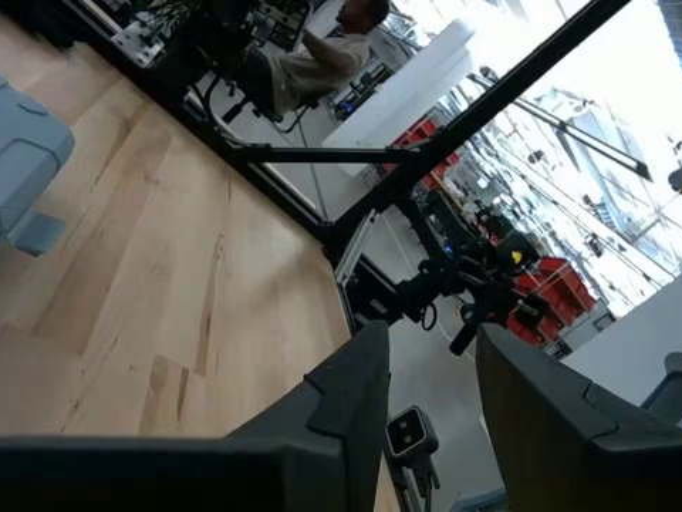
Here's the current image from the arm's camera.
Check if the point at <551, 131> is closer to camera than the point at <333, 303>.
no
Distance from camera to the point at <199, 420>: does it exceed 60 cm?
no
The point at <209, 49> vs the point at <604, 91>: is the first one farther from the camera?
no
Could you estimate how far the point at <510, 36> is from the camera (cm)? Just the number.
386.2
